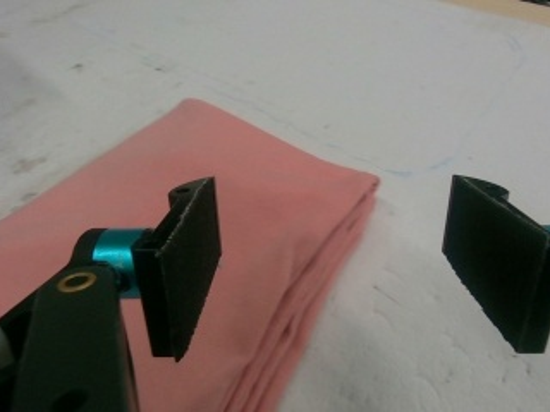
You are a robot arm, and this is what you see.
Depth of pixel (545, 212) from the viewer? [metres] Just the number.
0.181

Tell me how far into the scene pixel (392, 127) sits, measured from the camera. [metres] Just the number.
0.230

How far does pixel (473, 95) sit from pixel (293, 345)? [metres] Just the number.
0.200

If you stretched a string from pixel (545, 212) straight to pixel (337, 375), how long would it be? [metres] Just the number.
0.133

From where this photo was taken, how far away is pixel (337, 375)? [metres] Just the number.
0.147

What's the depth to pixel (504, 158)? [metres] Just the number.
0.205

